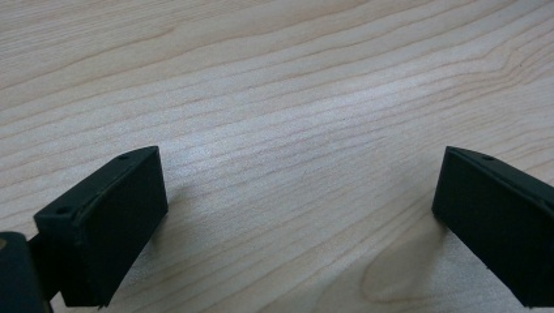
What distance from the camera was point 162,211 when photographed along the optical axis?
0.291 feet

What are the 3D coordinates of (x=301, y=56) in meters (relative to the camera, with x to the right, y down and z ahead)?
(0.011, -0.045, 0.128)

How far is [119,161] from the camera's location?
0.076 m

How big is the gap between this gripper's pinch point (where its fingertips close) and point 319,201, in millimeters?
19

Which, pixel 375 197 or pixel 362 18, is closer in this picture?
pixel 375 197

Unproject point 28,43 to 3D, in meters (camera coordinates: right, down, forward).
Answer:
(-0.114, -0.052, 0.130)

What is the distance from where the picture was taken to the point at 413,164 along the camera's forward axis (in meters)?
0.105

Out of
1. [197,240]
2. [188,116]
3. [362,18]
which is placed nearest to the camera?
[197,240]

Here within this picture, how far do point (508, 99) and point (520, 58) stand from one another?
3.0 cm

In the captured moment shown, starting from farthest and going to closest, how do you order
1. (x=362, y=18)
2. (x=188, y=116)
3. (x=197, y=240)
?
(x=362, y=18), (x=188, y=116), (x=197, y=240)

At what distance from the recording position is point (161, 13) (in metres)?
0.140

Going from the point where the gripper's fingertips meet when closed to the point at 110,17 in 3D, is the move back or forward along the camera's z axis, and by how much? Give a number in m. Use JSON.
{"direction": "forward", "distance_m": 0.026}

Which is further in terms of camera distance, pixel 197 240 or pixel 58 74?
pixel 58 74

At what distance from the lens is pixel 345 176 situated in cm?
10.3

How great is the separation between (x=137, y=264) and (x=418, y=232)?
0.091m

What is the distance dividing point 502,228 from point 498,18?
13.2 centimetres

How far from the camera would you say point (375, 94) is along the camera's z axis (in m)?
0.119

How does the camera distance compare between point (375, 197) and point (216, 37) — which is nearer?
point (375, 197)

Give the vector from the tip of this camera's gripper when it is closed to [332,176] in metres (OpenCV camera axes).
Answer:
(0.010, 0.005, -0.009)

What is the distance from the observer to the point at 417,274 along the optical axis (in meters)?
0.088

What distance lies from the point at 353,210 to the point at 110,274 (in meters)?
0.072

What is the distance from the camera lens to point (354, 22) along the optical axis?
0.455 feet

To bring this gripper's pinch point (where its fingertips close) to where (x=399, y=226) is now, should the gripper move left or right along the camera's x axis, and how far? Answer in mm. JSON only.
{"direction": "right", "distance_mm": 31}

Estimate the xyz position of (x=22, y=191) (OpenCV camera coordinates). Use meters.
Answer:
(-0.089, 0.012, 0.098)

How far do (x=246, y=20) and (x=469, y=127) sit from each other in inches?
4.36

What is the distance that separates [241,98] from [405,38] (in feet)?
0.277

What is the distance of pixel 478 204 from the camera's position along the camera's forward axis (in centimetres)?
6.9
